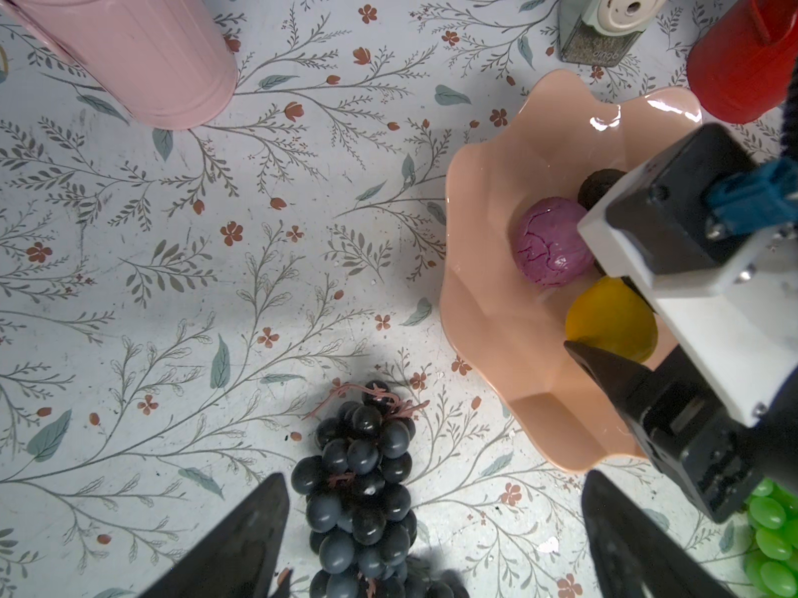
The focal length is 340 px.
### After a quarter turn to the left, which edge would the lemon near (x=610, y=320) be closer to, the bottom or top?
Top.

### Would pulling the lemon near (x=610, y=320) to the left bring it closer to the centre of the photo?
Yes.

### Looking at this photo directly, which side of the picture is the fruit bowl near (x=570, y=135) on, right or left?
Right.

